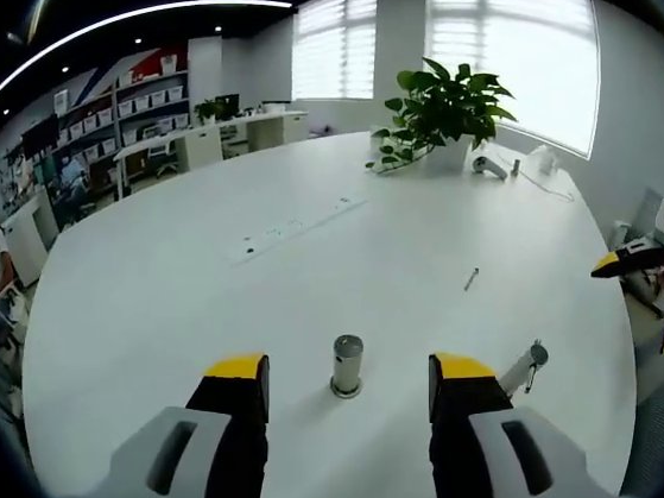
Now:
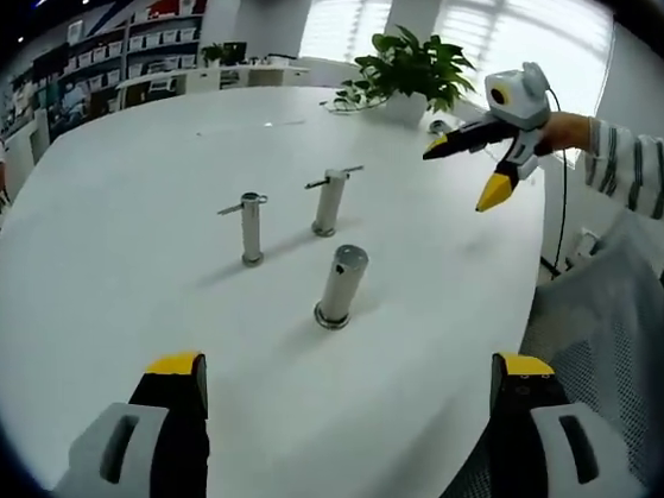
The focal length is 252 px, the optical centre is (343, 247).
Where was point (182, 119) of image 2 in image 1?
[210, 216]
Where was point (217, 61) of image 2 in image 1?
[213, 117]
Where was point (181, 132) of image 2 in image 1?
[220, 244]
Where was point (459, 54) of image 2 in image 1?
[494, 82]
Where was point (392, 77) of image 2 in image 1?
[433, 121]
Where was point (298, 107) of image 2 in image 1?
[341, 174]
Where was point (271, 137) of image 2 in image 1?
[350, 240]
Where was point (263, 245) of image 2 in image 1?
hidden
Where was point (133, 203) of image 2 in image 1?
hidden
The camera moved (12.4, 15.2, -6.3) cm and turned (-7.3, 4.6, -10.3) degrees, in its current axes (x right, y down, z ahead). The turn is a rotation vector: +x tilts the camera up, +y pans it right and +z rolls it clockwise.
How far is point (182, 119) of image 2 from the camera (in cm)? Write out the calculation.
Same point in image 1: (210, 216)
Lens distortion: too large to triangulate
Estimated depth ≈ 46.6 cm
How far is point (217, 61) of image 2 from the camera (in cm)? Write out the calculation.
Same point in image 1: (213, 117)
Lens distortion: too large to triangulate
Estimated depth ≈ 223.7 cm
